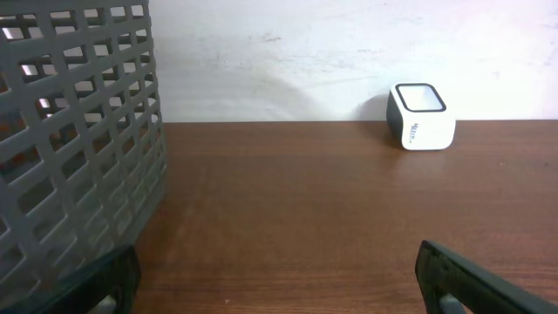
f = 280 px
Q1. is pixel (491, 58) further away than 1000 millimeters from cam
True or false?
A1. False

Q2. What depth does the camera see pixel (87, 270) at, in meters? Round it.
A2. Approx. 0.07 meters

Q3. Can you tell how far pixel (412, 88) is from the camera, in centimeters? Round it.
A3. Approx. 53 centimeters

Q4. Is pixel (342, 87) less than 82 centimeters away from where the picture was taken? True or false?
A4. True

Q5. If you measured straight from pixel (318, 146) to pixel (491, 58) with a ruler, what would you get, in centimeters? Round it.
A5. Approx. 39 centimeters

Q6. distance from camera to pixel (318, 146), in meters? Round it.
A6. Approx. 0.52 meters

